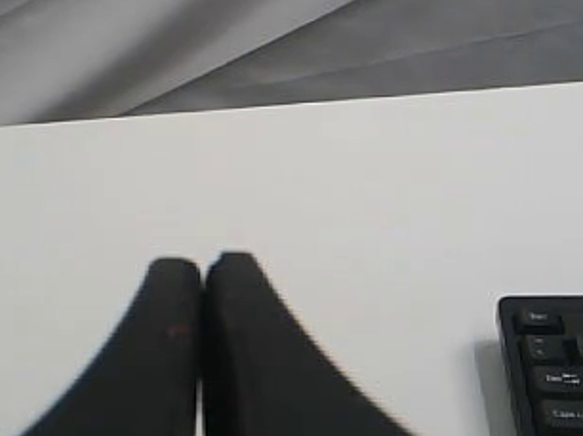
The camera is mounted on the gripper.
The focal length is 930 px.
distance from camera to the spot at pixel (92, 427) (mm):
79
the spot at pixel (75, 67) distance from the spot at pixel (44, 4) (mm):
84
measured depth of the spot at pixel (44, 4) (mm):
1037
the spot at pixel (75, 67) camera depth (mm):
1079
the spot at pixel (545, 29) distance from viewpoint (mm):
1114
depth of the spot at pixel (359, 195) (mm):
552
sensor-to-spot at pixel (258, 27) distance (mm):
1089
